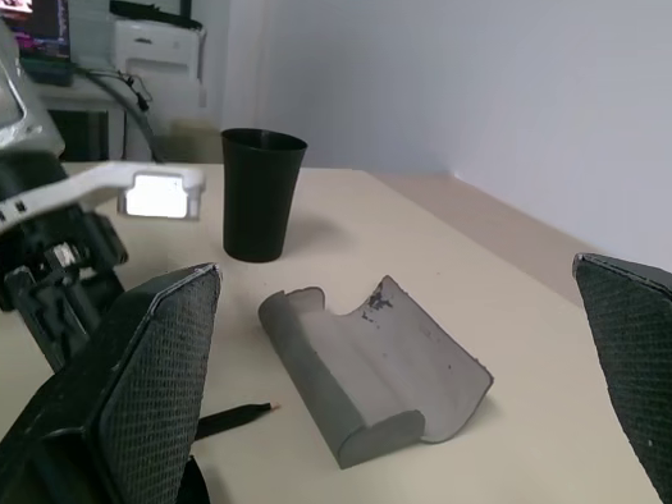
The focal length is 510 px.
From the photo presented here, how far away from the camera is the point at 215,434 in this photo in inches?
11.34

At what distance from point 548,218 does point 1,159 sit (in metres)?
0.72

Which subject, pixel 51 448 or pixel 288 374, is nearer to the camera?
pixel 51 448

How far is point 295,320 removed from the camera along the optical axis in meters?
0.36

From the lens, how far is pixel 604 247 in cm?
69.8

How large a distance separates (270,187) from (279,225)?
4.5 centimetres

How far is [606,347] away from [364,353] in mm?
301

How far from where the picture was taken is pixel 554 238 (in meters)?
0.72

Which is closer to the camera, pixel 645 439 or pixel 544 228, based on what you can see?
pixel 645 439

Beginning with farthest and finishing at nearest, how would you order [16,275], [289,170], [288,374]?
[289,170], [288,374], [16,275]

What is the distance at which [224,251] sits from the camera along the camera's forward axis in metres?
0.50

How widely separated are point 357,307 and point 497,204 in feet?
1.58

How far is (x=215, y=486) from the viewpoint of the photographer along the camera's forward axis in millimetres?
256

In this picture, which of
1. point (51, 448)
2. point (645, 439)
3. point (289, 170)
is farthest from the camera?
point (289, 170)

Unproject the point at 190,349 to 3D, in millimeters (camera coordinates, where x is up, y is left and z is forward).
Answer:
(-16, 24, 85)

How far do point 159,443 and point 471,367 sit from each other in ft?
0.93

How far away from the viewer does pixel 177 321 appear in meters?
0.08

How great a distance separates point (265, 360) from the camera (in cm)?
35.6

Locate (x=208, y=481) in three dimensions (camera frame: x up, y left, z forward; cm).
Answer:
(-11.6, 6.4, 25.8)

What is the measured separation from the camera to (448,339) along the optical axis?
35.4cm

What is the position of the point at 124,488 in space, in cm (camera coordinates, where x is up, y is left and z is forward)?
(-2.9, 2.6, 6.3)

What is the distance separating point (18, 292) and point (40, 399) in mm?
208

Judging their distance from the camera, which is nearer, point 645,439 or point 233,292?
point 645,439
